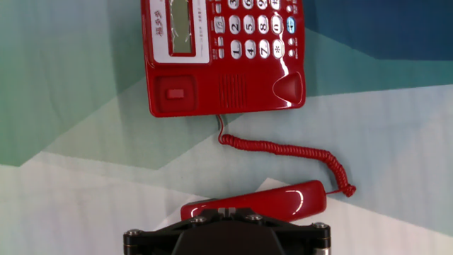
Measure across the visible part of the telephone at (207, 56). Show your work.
Physical size: about 20.5 cm
Endpoints: (144, 58), (304, 55)
Size in pixels = sqrt((304 - 144)^2 + (58 - 55)^2) = 160 px
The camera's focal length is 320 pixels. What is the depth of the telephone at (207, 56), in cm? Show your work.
Depth = focal length * physical size / size in pixels = 320 * 20.5 / 160 = 41.0 cm
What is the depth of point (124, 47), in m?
0.441
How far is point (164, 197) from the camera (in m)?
0.447
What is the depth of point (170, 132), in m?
0.445
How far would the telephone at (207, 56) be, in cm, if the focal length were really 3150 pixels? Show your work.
Depth = focal length * physical size / size in pixels = 3150 * 20.5 / 160 = 403.6 cm
